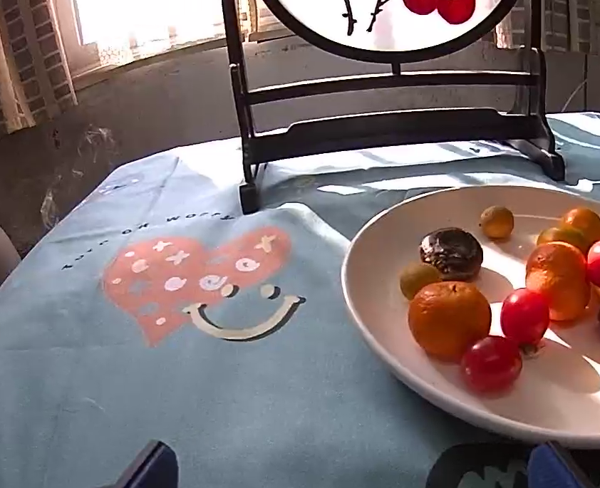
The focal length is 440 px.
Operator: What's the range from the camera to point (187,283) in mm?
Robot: 326
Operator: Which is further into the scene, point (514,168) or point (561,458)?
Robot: point (514,168)
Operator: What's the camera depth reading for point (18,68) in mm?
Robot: 879
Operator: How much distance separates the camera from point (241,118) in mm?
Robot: 456
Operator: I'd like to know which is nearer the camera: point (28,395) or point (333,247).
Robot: point (28,395)
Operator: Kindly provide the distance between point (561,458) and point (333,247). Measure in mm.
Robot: 269
